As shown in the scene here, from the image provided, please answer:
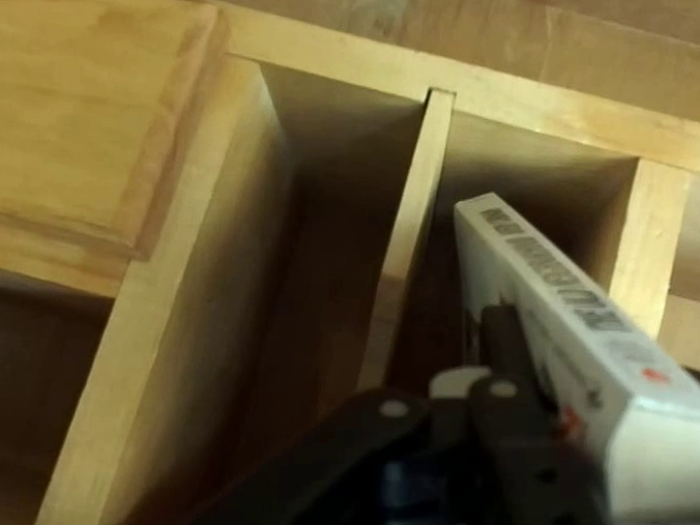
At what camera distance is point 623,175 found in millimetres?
253

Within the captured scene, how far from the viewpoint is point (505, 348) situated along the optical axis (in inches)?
5.61

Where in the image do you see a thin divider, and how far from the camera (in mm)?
(412, 223), 240 mm

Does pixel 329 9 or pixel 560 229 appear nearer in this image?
pixel 560 229

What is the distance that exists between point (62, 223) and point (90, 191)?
1.2 cm

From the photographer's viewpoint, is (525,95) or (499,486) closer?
(499,486)

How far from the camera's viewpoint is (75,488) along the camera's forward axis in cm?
22.4

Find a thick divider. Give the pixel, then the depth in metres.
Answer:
(650, 243), 0.235 metres

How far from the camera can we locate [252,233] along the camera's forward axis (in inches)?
11.87

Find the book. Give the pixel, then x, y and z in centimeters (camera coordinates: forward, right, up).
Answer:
(583,304), at (14.4, 4.6, -0.8)

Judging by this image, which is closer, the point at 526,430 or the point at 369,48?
the point at 526,430

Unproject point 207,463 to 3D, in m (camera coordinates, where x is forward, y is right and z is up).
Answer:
(0.314, -0.057, -0.082)

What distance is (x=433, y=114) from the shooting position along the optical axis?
250 millimetres

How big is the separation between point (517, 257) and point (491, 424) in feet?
0.225

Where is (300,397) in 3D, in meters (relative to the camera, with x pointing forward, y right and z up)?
(0.366, -0.023, -0.065)

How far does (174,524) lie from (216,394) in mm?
50

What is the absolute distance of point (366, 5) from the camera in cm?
42.3

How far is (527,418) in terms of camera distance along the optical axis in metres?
0.114

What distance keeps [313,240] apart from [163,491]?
15.3 cm

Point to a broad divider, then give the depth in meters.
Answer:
(163, 347), 0.238 meters

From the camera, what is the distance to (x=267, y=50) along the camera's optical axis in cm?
25.7
